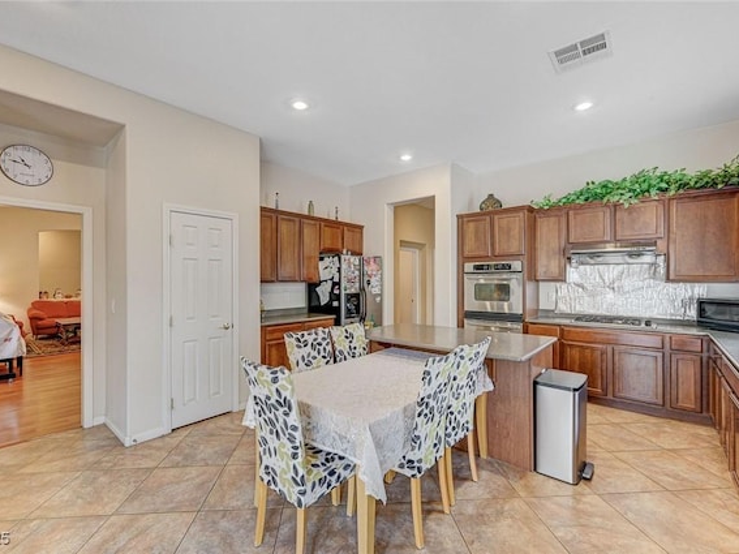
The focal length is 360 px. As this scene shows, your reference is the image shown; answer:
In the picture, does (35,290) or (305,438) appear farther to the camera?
(35,290)

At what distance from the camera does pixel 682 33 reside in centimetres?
237

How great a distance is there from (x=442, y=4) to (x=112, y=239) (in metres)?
3.19

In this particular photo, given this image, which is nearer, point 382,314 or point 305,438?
point 305,438

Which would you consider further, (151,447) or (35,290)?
(35,290)

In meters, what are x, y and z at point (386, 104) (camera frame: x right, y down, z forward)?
(0.14, -1.53, 3.23)

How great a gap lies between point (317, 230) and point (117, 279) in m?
2.48

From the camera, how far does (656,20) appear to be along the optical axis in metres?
2.25

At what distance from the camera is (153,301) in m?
3.05

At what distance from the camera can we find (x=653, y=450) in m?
3.00

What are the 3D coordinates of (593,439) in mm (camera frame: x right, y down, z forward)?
(1889, 1381, 3166)

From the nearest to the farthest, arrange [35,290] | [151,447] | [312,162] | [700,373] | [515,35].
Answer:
[515,35], [151,447], [700,373], [312,162], [35,290]

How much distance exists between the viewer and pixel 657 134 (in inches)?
160

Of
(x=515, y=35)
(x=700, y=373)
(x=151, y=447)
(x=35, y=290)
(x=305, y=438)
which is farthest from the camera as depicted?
(x=35, y=290)

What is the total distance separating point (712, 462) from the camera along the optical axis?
2811 mm

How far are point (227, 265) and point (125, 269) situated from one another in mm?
895

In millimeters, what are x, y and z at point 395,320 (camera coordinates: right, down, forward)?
(406, 699, 5913)

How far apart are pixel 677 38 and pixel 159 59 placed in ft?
11.3

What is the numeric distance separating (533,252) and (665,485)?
270 centimetres

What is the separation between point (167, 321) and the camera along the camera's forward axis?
10.3 feet

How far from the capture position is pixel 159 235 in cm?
309

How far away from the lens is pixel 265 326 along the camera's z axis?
4015mm

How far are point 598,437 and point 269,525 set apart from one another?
280cm
